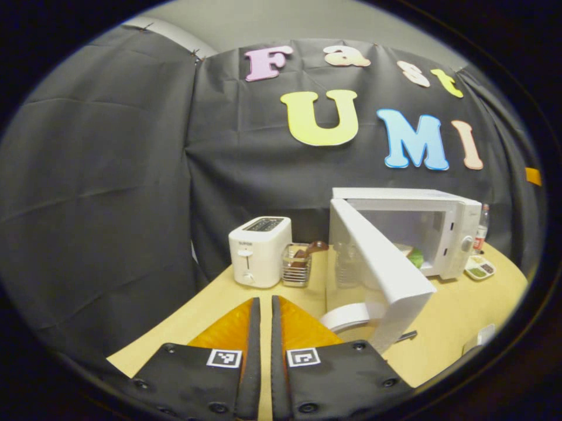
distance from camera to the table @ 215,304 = 39.5 cm
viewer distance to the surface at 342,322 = 11.2 cm
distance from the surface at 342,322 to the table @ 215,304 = 39.3 cm
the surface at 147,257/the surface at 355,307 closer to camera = the surface at 355,307
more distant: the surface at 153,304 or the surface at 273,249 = the surface at 153,304
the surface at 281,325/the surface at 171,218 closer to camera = the surface at 281,325
